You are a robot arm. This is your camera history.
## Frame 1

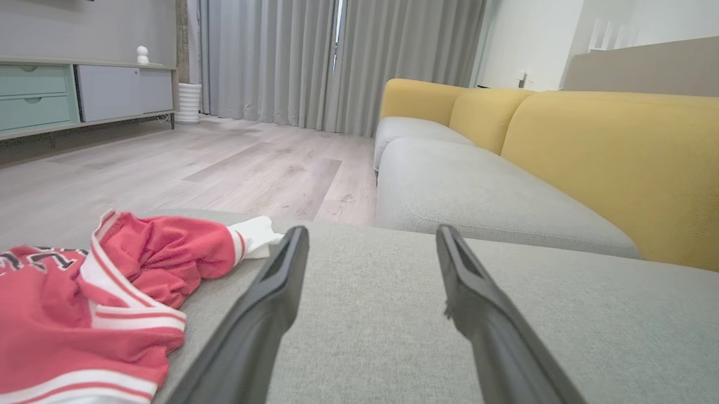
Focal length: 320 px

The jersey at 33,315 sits 20 cm from the camera.
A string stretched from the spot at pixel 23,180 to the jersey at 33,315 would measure 177 cm.
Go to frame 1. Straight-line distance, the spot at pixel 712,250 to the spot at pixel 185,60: 355 cm.
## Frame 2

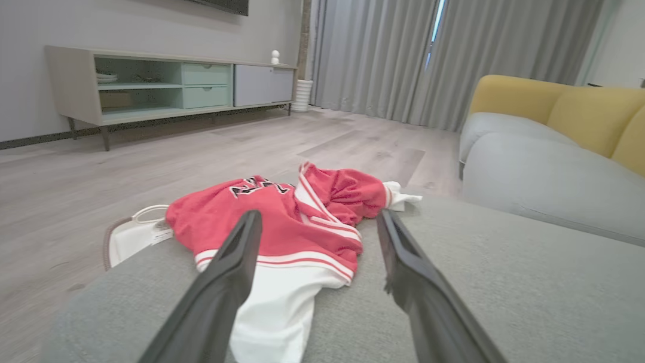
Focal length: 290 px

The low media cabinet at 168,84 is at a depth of 182 cm.
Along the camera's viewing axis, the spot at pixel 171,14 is 203 cm out.
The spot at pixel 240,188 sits 36 cm from the camera.
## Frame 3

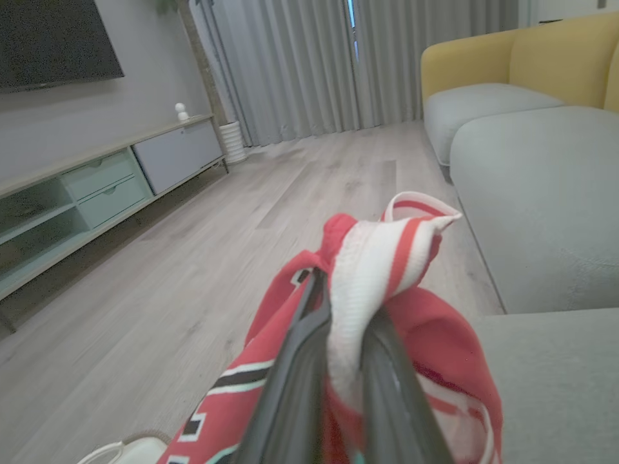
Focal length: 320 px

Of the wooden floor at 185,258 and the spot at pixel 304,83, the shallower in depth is the wooden floor at 185,258.
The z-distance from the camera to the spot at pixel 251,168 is 281 cm.
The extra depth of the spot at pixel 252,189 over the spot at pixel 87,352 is 121 cm.
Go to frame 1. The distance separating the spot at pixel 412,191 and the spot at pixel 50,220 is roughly 125 cm.
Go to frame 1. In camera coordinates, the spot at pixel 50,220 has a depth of 112 cm.
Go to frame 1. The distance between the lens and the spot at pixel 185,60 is 295 cm.
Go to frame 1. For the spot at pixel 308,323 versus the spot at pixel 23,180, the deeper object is the spot at pixel 23,180.
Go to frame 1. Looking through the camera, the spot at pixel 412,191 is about 80 cm away.
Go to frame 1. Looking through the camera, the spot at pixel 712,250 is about 61 cm away.
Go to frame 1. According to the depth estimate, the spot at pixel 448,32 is 340 cm from the camera.
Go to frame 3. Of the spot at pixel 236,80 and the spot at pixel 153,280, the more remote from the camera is the spot at pixel 236,80.
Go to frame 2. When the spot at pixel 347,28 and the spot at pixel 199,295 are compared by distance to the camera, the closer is the spot at pixel 199,295.
